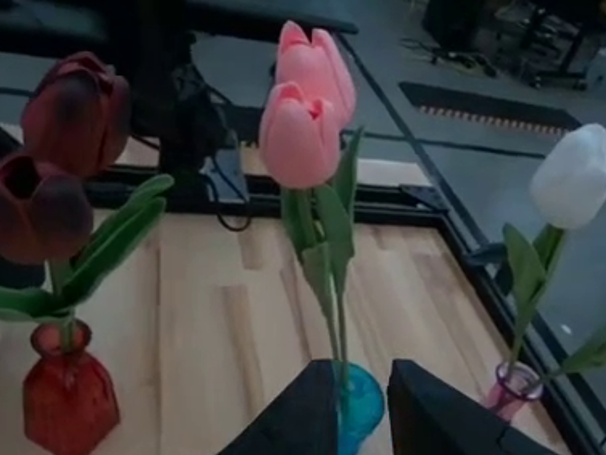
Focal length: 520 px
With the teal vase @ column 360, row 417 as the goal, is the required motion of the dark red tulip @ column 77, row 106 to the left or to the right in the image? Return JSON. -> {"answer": "right"}
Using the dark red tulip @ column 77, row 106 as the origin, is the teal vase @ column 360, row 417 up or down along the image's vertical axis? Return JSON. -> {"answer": "down"}
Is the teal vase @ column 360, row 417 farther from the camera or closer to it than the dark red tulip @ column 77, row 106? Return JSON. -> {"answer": "farther"}
